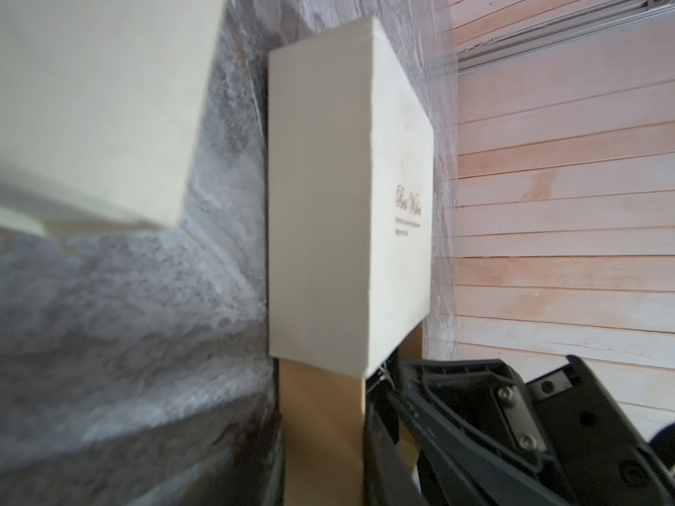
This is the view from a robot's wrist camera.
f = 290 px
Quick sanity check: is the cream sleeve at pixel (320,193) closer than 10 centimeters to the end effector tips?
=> Yes.
